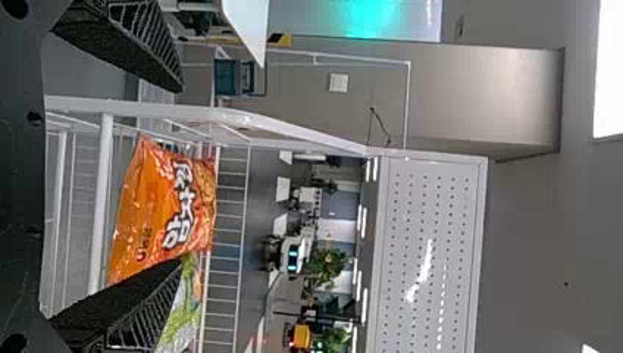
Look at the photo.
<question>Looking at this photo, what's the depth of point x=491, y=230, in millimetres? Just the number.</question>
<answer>2915</answer>
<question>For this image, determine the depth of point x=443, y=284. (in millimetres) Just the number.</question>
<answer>589</answer>
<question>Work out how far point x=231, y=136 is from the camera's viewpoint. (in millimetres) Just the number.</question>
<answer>618</answer>
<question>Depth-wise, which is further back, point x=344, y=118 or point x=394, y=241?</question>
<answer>point x=344, y=118</answer>
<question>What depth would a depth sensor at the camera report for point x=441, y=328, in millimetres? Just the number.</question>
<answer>593</answer>
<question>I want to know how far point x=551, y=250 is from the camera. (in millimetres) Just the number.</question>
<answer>2111</answer>
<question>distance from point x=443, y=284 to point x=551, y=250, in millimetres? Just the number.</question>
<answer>2066</answer>
